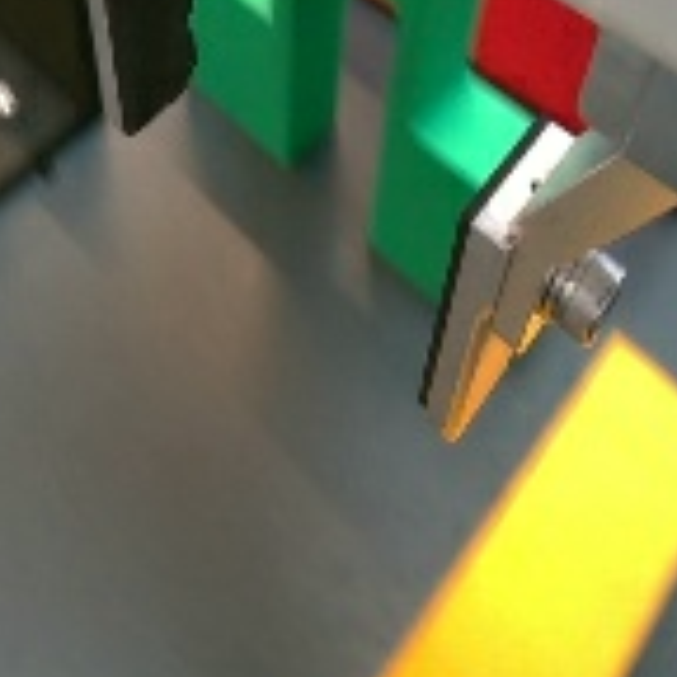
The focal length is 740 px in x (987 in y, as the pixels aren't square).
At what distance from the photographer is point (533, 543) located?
0.18 metres

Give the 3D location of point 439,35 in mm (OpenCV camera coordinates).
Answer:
(29, -67, 223)

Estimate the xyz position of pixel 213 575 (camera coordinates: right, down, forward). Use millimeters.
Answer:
(-36, 51, 205)

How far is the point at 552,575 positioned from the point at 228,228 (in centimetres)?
14.8

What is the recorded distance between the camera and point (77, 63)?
0.27 m

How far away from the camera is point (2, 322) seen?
23.9cm

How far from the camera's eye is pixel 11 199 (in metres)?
0.27

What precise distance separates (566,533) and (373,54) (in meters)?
0.19

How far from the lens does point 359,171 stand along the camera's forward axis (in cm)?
28.8

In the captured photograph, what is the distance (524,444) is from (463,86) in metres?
0.09

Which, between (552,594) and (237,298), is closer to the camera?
(552,594)

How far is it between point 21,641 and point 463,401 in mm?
132

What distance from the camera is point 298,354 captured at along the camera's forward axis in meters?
0.24

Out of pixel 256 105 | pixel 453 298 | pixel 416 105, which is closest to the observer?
pixel 453 298

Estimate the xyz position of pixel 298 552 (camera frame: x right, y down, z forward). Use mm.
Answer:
(-12, 47, 212)

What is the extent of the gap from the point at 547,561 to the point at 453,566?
1.64 inches

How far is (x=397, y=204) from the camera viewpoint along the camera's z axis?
0.25 m

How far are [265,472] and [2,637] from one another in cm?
8.3

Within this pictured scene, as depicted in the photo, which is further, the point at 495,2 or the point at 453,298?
the point at 495,2

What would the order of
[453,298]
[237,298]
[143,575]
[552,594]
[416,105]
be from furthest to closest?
1. [237,298]
2. [416,105]
3. [143,575]
4. [552,594]
5. [453,298]

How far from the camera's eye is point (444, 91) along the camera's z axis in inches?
9.46

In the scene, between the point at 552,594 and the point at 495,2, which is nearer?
the point at 552,594

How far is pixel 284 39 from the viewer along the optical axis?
0.839ft
